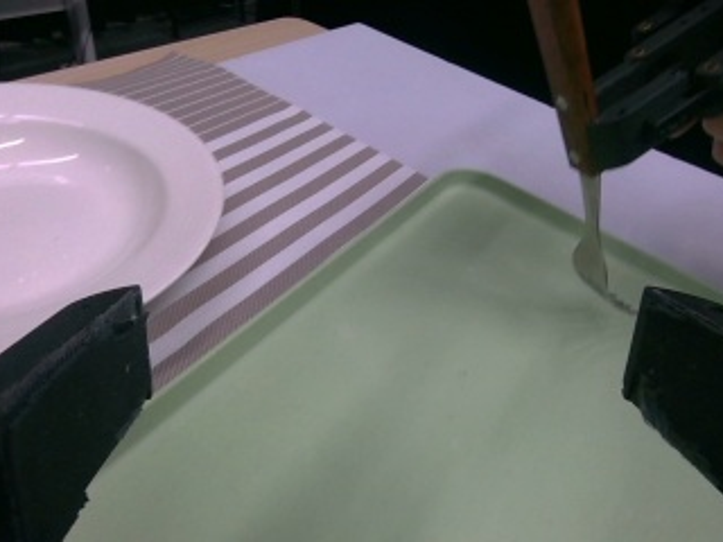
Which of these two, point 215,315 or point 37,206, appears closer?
point 215,315

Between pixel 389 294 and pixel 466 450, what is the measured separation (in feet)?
0.302

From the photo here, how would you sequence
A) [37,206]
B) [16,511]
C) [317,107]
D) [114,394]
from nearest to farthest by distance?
[16,511]
[114,394]
[37,206]
[317,107]

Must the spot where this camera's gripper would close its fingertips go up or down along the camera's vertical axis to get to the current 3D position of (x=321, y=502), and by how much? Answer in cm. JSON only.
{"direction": "down", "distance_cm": 8.2}

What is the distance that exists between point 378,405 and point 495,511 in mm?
64

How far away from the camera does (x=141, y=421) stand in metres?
0.189

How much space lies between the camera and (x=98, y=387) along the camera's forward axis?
7.0 centimetres

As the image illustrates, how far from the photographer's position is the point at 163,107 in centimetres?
37.2

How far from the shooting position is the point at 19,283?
225 millimetres

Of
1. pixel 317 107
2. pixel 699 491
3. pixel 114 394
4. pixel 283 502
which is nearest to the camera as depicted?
pixel 114 394

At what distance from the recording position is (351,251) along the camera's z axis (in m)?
0.281

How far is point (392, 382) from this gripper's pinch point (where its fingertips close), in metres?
0.129

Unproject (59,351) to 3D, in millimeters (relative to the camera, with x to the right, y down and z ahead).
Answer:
(-40, 11, 63)

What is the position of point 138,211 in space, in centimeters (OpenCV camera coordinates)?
(-12.4, -3.3, 26.9)

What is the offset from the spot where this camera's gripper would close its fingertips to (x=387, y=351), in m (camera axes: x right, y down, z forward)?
(0.007, 0.033, 0.132)

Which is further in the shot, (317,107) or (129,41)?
(129,41)

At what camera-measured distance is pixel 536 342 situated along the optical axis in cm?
27.1

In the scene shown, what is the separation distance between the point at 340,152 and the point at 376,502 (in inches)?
10.17

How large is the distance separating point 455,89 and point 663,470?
389 millimetres

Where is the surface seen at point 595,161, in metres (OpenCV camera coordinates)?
(0.094, -0.044, 0.201)

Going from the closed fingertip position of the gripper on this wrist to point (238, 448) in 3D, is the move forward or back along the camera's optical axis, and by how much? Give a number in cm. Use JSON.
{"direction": "forward", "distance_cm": 8.3}

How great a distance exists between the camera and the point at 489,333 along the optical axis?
0.269 m

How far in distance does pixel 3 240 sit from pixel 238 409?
0.154 meters

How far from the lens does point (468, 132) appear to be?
43.9cm

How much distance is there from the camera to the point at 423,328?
261 millimetres

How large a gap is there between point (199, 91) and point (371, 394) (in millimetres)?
303
